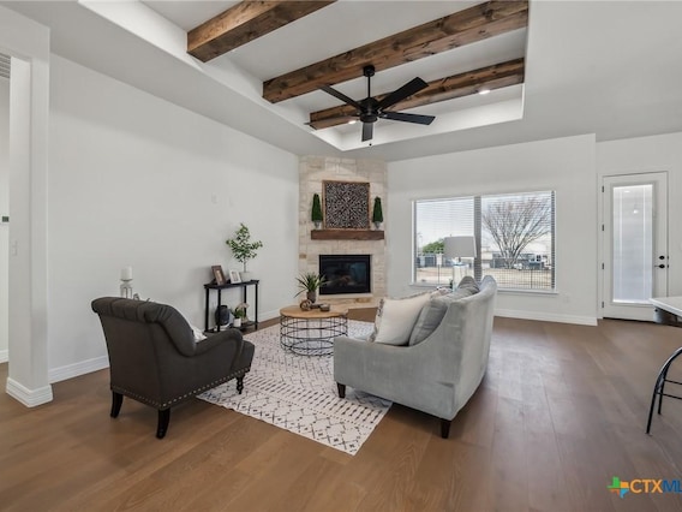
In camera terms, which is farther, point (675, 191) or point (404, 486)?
point (675, 191)

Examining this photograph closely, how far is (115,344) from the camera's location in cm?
223

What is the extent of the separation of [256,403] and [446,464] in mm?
1450

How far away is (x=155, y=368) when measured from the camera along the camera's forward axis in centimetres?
203

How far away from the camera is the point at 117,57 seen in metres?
2.96

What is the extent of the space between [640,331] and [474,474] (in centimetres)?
475

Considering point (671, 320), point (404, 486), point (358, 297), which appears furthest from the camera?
point (358, 297)

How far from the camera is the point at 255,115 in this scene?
4402 millimetres

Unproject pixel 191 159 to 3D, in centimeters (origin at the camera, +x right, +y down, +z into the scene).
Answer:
(-200, -128, 420)

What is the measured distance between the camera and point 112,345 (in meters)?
2.26

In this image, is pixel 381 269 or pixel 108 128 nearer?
pixel 108 128

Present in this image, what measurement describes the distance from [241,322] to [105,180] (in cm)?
250

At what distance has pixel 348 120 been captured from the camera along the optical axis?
454cm

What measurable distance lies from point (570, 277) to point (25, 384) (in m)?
6.91

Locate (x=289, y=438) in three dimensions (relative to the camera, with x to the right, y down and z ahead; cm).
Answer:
(-34, 120, 211)

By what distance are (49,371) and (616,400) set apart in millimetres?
4880

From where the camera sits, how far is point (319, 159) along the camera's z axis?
6.29 meters

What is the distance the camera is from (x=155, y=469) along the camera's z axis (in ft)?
5.82

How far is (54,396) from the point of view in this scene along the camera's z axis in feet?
8.56

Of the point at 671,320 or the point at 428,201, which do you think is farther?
the point at 428,201

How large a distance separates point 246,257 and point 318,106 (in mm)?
2563

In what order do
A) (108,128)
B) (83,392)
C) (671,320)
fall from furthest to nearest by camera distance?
(108,128) → (83,392) → (671,320)

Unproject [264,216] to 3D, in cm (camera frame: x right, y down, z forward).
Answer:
(-132, -67, 546)
